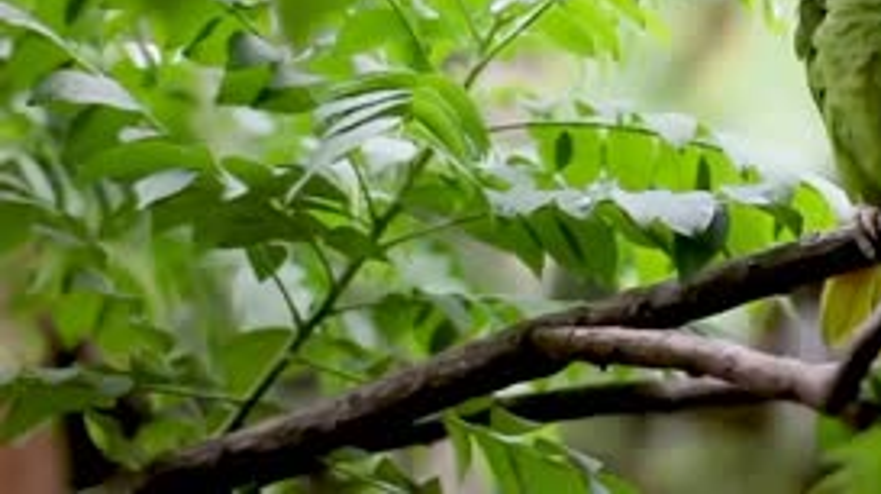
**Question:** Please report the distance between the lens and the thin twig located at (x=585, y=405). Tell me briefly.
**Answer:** Roughly 1.40 m.

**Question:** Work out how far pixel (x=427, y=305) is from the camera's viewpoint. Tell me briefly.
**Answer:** 1.44 m.

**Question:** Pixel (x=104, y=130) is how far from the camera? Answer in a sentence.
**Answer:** Its depth is about 1.32 m.

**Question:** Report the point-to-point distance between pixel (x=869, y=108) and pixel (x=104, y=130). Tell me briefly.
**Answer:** 0.52 m

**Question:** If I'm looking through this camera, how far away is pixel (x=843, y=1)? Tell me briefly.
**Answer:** About 1.72 m from the camera.

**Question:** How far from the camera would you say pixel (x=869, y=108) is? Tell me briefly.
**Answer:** Estimated at 1.70 m.

